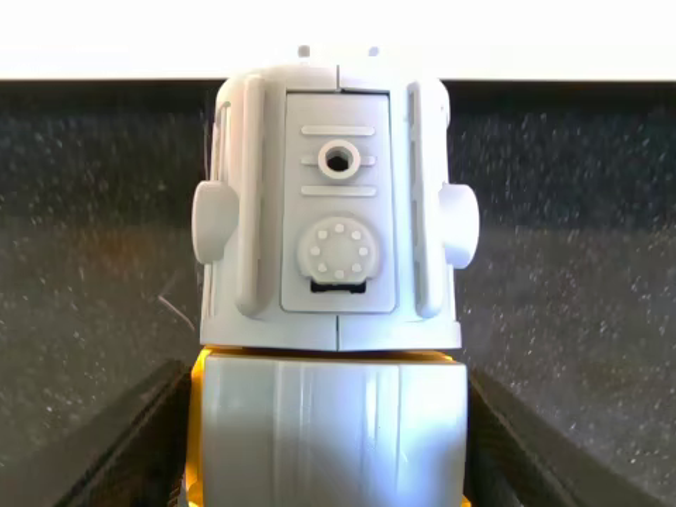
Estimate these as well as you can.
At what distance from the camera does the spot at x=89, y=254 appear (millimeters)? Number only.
221
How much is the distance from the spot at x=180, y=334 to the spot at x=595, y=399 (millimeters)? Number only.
192
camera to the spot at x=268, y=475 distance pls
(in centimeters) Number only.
7.2
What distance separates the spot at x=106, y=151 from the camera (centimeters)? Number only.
24.0
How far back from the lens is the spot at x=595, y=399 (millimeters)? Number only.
214
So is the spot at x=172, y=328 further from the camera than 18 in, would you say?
nope
